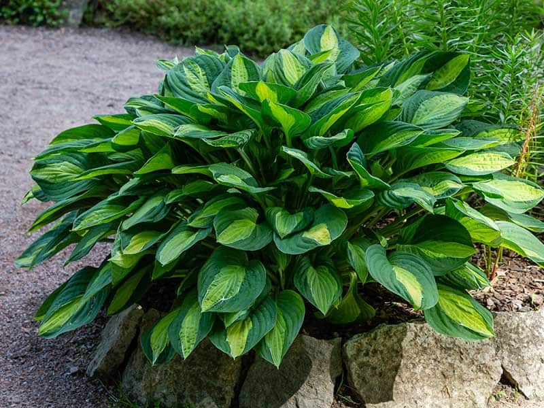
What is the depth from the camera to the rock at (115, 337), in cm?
260.0
